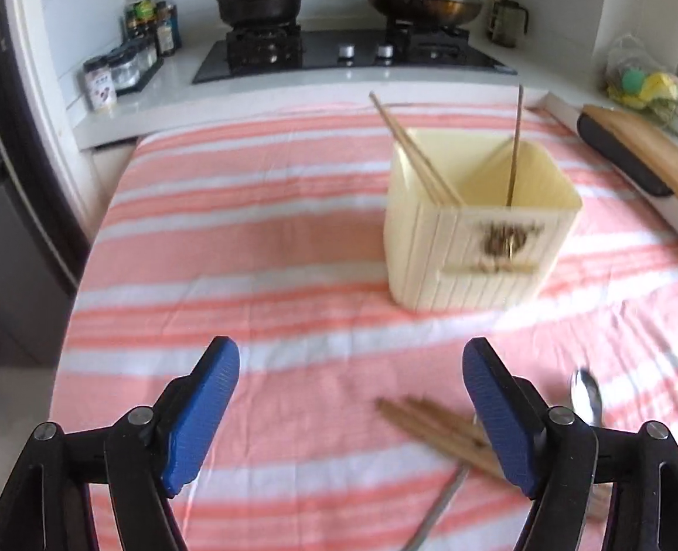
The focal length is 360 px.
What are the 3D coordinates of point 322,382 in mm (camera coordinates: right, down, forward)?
(-14, 88, 291)

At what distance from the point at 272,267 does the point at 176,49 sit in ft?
3.099

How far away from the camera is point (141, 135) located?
1.898 feet

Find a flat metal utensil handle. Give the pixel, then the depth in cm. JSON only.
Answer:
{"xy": [425, 528], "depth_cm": 20.9}

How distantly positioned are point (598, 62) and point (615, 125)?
1.240ft

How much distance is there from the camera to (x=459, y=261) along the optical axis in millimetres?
285

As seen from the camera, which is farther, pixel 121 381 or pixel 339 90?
pixel 339 90

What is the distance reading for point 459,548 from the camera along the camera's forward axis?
0.196 meters

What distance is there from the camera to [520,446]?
7.1 cm

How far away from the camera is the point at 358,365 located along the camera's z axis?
0.301 metres

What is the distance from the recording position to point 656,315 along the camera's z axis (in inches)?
12.45

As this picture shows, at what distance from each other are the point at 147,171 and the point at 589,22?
3.690ft

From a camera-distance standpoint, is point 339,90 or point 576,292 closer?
point 576,292

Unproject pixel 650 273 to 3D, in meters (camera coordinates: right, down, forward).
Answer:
(0.427, 0.008, 0.361)

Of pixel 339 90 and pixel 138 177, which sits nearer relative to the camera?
pixel 138 177

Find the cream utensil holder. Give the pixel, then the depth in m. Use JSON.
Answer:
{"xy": [481, 235], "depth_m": 0.261}

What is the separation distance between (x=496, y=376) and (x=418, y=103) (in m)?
0.675

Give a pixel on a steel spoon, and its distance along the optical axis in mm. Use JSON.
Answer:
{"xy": [588, 396], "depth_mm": 253}

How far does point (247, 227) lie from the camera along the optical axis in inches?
16.14

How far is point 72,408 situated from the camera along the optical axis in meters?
0.254

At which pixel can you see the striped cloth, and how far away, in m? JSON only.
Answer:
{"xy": [246, 235], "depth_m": 0.402}
